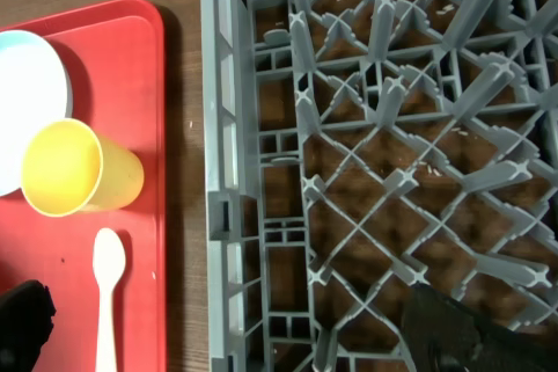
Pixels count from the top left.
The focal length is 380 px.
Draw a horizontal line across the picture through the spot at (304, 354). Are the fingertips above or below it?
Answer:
above
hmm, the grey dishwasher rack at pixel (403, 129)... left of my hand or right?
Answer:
right
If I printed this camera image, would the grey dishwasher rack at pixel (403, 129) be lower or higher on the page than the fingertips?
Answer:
higher
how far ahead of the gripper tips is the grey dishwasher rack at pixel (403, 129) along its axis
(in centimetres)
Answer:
20
